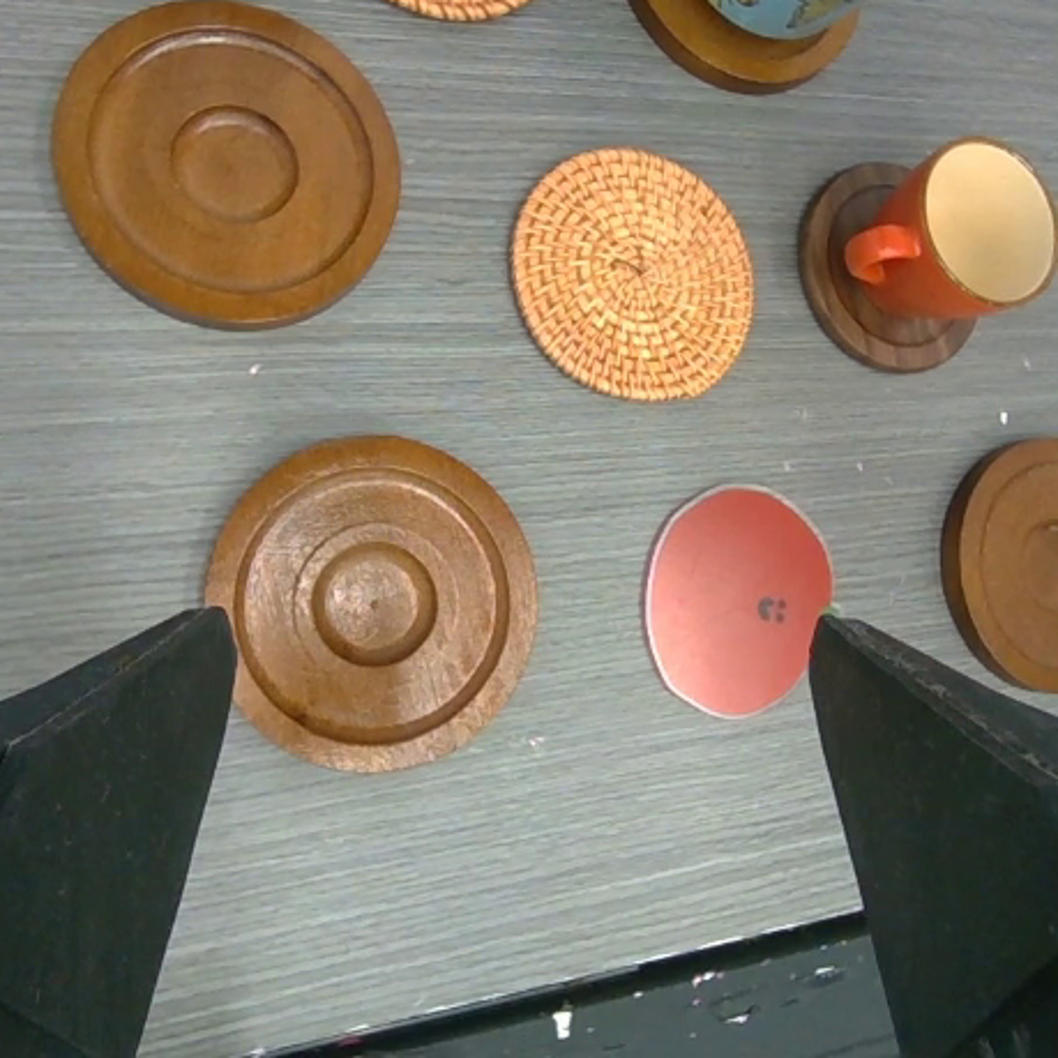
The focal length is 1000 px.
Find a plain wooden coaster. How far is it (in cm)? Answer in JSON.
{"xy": [1049, 545], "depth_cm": 42.4}
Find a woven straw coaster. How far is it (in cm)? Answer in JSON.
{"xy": [628, 250], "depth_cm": 37.2}
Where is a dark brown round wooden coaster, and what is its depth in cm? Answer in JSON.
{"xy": [229, 157], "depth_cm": 32.7}
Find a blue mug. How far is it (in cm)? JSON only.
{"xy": [791, 3], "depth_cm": 35.7}
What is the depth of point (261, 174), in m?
0.330
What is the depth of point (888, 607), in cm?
40.2
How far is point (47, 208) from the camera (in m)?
0.313
